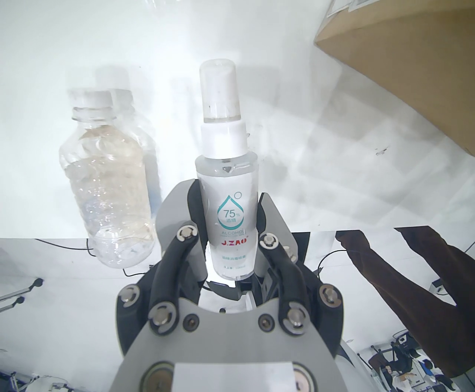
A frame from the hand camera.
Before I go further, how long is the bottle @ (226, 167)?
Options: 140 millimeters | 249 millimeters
140 millimeters
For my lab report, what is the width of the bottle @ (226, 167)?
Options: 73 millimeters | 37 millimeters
37 millimeters
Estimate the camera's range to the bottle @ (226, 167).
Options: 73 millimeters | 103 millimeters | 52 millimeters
103 millimeters
